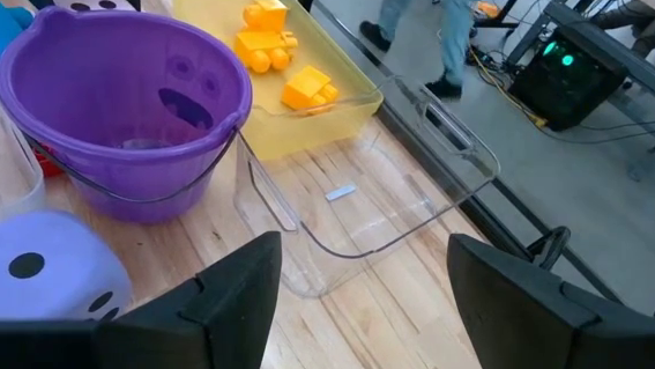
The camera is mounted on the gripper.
<question>is point (306, 147) nearer to camera compared to the purple die at (36, 277)
1. No 2. Yes</question>
<answer>1. No</answer>
<question>Give me the direct distance from point (521, 108) to the purple die at (36, 277).
1. 453.9 cm 2. 294.1 cm</question>
<answer>2. 294.1 cm</answer>
<question>Point (281, 140) — depth?
1. 43.0 cm 2. 20.5 cm 3. 14.2 cm 4. 29.7 cm</question>
<answer>1. 43.0 cm</answer>
<question>How far off is point (521, 108) from whoever took this picture?
1. 880.0 cm 2. 482.7 cm 3. 264.8 cm</question>
<answer>3. 264.8 cm</answer>
<question>What's the z-distance of point (386, 75) from the camera?
1. 239.2 cm 2. 124.3 cm</question>
<answer>1. 239.2 cm</answer>
<question>If I'm looking through this camera, how far away is point (551, 237)?
1. 24.4 cm 2. 47.4 cm 3. 92.3 cm</question>
<answer>2. 47.4 cm</answer>
